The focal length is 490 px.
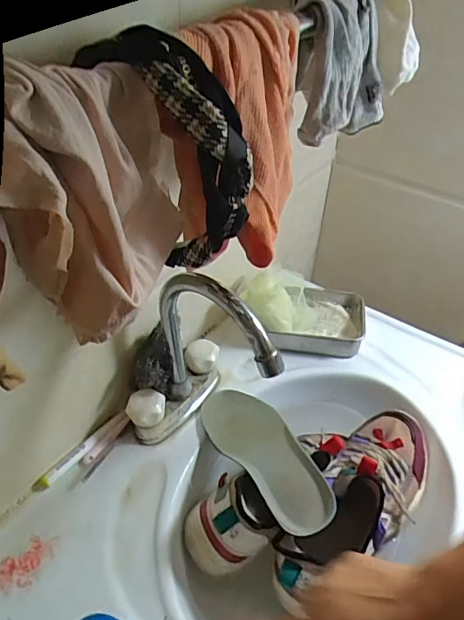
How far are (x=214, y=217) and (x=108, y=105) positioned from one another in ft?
0.283

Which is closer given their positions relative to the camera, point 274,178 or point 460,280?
point 274,178

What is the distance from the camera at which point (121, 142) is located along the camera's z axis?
0.855ft

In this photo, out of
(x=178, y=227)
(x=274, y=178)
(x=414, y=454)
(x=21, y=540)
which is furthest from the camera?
(x=414, y=454)

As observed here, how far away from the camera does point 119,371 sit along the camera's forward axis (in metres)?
0.576

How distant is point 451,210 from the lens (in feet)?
2.390

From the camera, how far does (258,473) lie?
19.46 inches

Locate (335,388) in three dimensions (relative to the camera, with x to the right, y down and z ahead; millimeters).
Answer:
(136, 103, 650)

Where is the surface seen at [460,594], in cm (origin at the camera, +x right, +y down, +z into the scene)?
(14.1, 17.4, 30.3)

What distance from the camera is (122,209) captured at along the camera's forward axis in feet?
0.911

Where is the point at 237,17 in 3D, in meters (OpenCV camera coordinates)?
(0.004, -0.198, 0.334)

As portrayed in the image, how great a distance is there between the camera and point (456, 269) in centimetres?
78.2

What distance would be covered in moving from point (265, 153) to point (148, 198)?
0.110 m

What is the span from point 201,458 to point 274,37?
42.8 cm

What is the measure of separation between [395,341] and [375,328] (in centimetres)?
3.2

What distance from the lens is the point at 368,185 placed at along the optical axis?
30.39 inches

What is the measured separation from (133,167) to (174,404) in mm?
372

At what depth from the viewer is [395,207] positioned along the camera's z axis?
2.619 ft

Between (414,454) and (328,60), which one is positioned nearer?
(328,60)

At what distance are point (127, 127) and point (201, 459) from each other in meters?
0.405

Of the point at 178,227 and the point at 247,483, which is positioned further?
the point at 247,483

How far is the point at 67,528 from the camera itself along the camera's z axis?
1.640 ft

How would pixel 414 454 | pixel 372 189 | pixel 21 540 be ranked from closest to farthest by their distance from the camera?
pixel 21 540
pixel 414 454
pixel 372 189
